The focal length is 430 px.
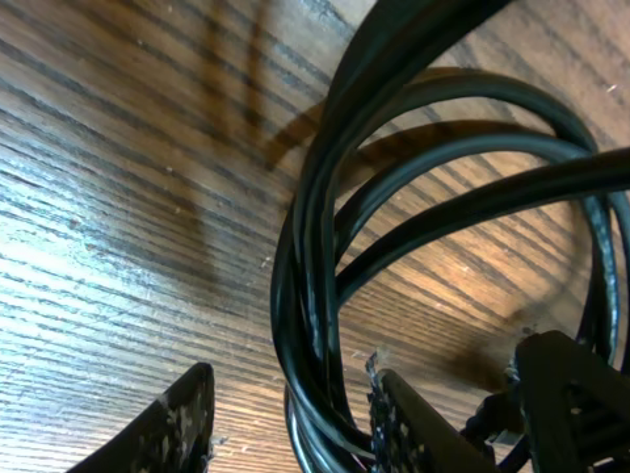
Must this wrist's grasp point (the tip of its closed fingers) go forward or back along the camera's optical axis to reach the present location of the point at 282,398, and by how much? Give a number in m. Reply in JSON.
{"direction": "forward", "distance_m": 0.038}

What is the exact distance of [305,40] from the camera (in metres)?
0.079

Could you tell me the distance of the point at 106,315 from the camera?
98 millimetres

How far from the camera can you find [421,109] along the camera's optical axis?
93 mm

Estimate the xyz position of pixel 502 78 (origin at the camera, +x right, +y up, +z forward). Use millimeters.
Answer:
(40, 34, 93)

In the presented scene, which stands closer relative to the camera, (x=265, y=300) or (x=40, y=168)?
(x=40, y=168)

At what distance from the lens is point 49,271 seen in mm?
88

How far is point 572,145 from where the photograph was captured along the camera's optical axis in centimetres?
10.8

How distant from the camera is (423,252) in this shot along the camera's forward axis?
11.6 cm

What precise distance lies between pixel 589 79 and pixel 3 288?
140 millimetres

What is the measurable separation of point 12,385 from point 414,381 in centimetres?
11.9

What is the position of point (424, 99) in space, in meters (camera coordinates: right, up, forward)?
(0.023, 0.028, 0.089)

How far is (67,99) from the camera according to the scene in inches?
2.84

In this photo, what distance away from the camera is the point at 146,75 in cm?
7.4

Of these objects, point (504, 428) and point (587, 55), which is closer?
point (587, 55)

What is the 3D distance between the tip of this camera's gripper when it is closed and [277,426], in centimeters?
5.3

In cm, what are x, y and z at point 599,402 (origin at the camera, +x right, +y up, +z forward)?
(8.1, -4.7, 12.4)

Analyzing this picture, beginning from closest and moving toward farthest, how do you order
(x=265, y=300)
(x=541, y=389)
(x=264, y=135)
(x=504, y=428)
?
(x=264, y=135)
(x=265, y=300)
(x=541, y=389)
(x=504, y=428)

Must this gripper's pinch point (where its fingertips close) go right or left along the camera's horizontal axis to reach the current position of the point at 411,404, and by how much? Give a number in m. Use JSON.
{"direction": "right", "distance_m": 0.021}

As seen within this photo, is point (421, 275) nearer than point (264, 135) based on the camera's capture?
No

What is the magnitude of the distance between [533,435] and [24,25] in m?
0.153

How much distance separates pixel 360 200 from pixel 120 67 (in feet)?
0.175

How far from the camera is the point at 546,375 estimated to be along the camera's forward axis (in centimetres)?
13.2

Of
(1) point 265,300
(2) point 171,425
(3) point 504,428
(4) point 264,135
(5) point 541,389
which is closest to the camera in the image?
(2) point 171,425

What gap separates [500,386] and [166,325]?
0.131 meters

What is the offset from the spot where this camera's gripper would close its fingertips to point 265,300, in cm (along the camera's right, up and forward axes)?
(-0.8, 1.8, 1.4)
